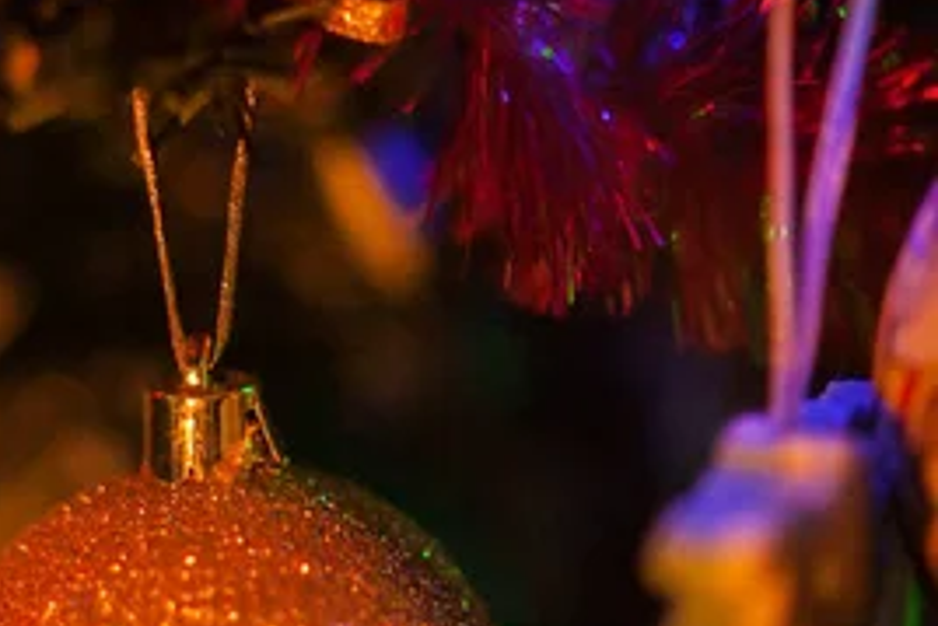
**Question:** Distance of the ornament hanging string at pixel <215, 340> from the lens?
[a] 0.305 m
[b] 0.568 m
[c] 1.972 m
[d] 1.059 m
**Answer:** a

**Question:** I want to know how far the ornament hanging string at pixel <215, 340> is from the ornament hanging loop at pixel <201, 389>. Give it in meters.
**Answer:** 0.012 m.

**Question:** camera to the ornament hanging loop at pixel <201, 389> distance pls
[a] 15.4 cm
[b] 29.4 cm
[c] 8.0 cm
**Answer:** b

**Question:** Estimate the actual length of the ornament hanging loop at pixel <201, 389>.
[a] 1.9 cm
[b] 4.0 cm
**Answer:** b

